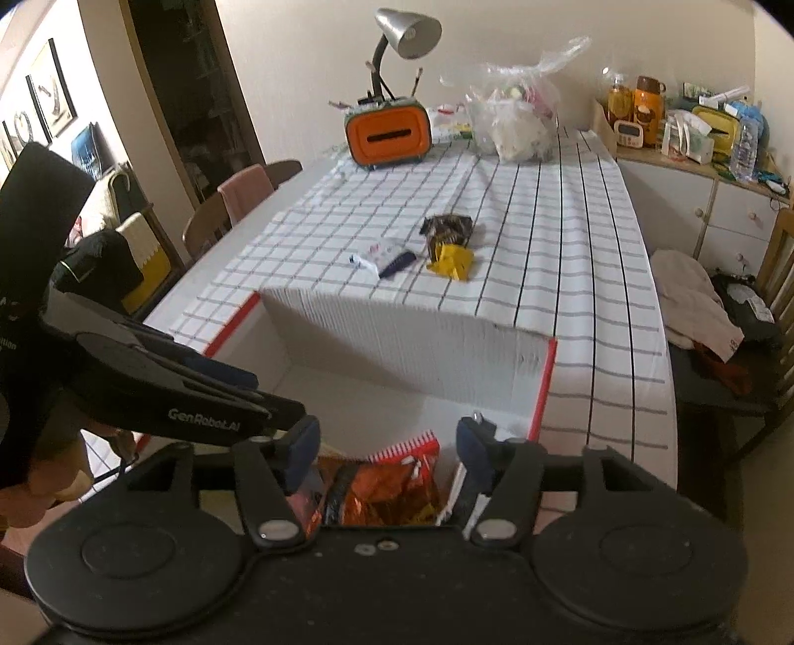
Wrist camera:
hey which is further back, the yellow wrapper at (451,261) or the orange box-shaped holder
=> the orange box-shaped holder
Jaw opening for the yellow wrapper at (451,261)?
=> 47 mm
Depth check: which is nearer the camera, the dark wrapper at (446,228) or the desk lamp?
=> the dark wrapper
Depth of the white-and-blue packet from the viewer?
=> 513 mm
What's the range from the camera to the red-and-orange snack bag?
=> 232 mm
